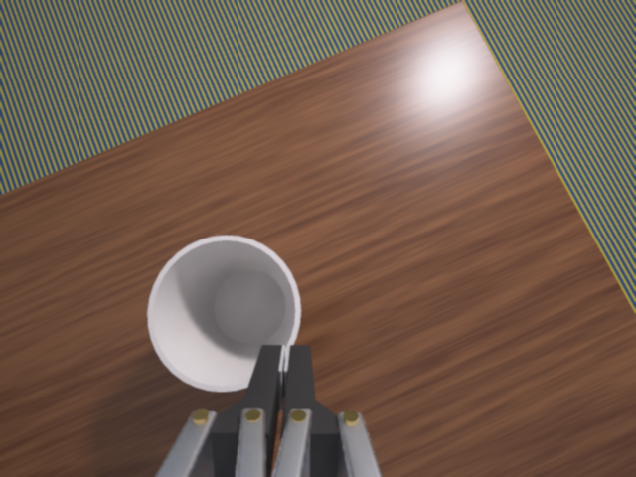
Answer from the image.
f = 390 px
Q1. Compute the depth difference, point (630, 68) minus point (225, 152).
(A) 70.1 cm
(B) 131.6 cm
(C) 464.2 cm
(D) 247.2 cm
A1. A

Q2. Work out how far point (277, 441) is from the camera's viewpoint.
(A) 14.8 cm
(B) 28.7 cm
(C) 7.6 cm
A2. B

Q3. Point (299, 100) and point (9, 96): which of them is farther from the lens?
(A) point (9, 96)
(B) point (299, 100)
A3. A

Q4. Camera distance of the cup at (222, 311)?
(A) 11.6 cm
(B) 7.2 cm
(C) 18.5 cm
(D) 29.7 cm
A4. D

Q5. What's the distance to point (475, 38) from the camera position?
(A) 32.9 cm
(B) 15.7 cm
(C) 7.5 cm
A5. A

